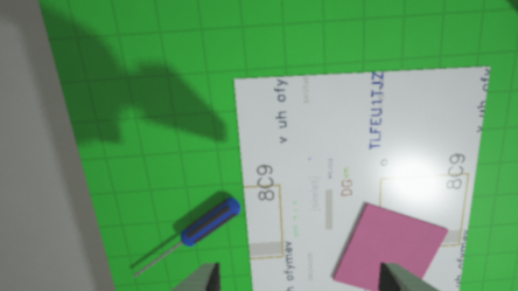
Along the approach axis, how far is the tile ahead of the jaws?
Counting only the direction the gripper points, the tile is ahead of the jaw tips by 4.9 inches.
Which way is the tile from the gripper, left or right?
The side of the gripper that the tile is on is the right.
To center the gripper on the screwdriver seen at x=203, y=226, go left or right?
Measured against the claw, the screwdriver seen at x=203, y=226 lies left.
gripper to the surface at x=448, y=163: go left or go right?
Compared with the jaws, the surface at x=448, y=163 is off to the right.
